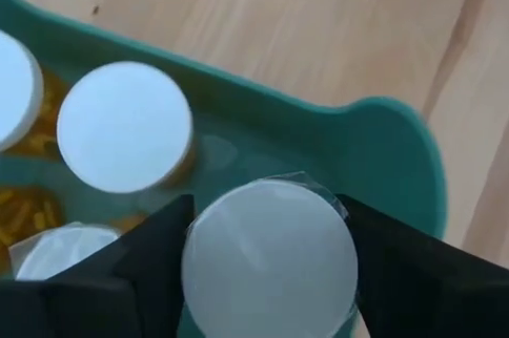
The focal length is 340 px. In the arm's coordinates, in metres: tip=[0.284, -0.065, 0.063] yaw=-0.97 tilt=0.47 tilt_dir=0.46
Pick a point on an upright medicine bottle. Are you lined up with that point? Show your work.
Upright medicine bottle: at (269, 254)
Going straight down, the gripper lands at: (265, 211)
Gap right in the picture: about -0.003 m
Gap up in the picture: about -0.009 m
Picture right, in the arm's axes = (cos(yaw), sin(yaw)) = (cos(-0.97), sin(-0.97)) = (0.565, -0.825)
Picture up, in the arm's axes = (-sin(yaw), cos(yaw)) = (0.825, 0.565)
Move = gap right * picture right + gap up * picture up = -0.003 * (0.565, -0.825) + (-0.009) * (0.825, 0.565) = (-0.009, -0.003) m
New position = tip + move = (0.284, -0.065) + (-0.009, -0.003) = (0.275, -0.068) m
Distance to move = sqrt((-0.009)^2 + (-0.003)^2) = 0.009 m
Lined up (within 0.02 m)? 0.009 < 0.02, so yes
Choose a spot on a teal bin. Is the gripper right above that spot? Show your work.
Teal bin: at (389, 160)
Going straight down, the gripper lands at: (265, 211)
Gap right in the picture: about 0.046 m
Gap up in the picture: about 0.017 m
Picture right, in the arm's axes = (cos(yaw), sin(yaw)) = (cos(-0.97), sin(-0.97)) = (0.565, -0.825)
Picture up, in the arm's axes = (-sin(yaw), cos(yaw)) = (0.825, 0.565)
Move = gap right * picture right + gap up * picture up = 0.046 * (0.565, -0.825) + 0.017 * (0.825, 0.565) = (0.040, -0.028) m
New position = tip + move = (0.284, -0.065) + (0.040, -0.028) = (0.324, -0.093) m
Distance to move = sqrt(0.040^2 + (-0.028)^2) = 0.049 m
Lined up (within 0.02 m)? 0.049 >= 0.02, so no
